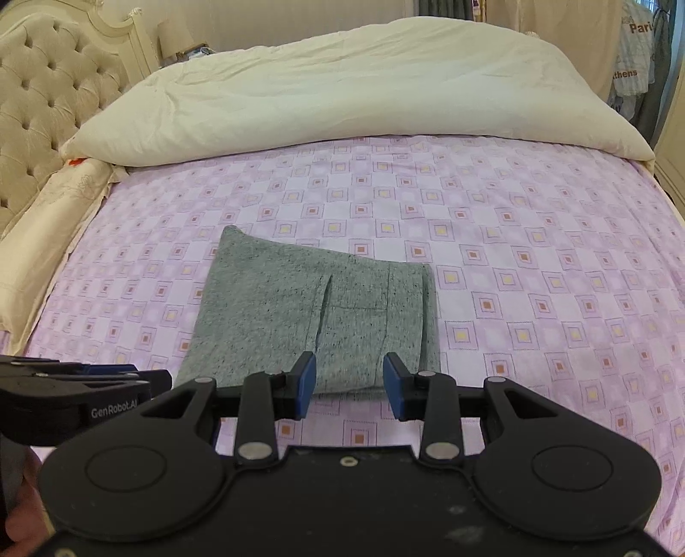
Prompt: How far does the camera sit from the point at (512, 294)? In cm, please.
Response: 39.2 cm

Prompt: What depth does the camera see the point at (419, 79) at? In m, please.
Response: 0.666 m

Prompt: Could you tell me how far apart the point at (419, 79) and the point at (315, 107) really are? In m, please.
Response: 0.286 m

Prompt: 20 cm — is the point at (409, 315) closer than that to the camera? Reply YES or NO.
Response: NO

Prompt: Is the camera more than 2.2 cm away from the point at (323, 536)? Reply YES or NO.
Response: YES

